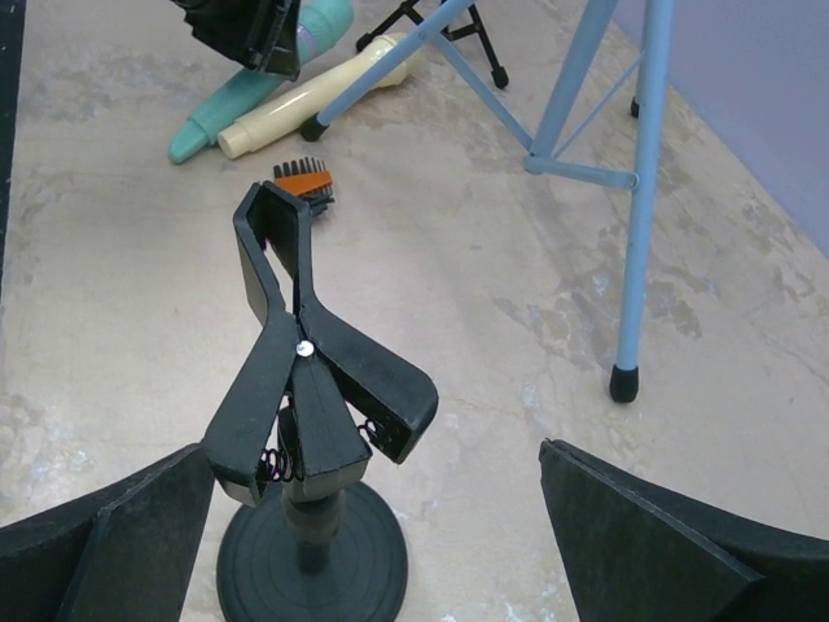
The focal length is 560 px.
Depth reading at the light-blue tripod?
0.356 m.
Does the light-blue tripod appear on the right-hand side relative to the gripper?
Yes.
